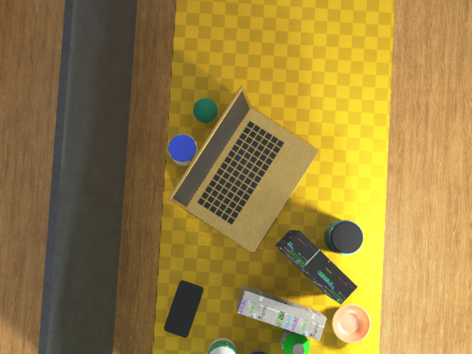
Looking at this photo, what's the depth of the box seen at (316,265)? 1.8 m
How far off is the box seen at (316,265) from the ball seen at (205,110)? 0.5 m
In this picture, how far from the camera is the ball seen at (205,110)? 2.0 m
